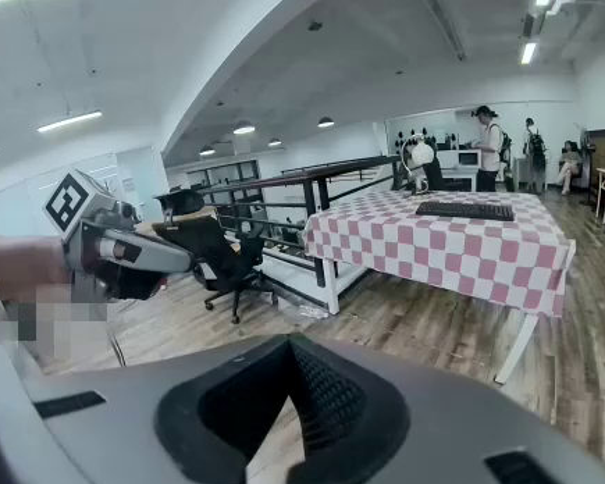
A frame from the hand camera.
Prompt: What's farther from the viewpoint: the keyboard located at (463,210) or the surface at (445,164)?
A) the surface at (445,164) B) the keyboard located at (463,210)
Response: A)

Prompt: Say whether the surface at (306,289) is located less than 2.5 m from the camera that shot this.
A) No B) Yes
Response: B)

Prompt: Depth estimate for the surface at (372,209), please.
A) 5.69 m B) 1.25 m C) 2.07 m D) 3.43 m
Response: B)

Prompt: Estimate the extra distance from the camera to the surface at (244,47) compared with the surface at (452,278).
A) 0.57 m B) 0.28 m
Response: A)

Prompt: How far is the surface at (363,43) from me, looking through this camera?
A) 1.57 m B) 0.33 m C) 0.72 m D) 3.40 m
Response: D)

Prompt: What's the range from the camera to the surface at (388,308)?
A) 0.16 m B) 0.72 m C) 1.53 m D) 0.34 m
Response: C)

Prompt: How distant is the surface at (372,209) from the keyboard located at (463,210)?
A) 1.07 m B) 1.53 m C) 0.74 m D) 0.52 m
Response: D)

